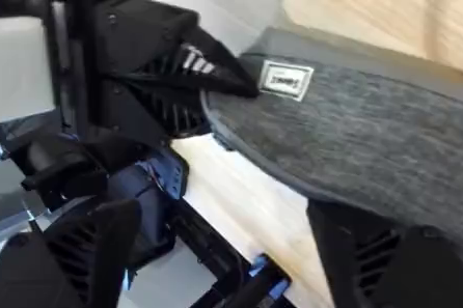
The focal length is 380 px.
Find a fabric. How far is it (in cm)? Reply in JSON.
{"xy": [391, 148], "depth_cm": 18.1}
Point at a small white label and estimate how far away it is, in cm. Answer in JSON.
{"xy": [283, 78], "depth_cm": 23.5}
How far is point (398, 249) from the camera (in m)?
0.129
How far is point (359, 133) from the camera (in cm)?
19.4
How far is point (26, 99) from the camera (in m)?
0.232
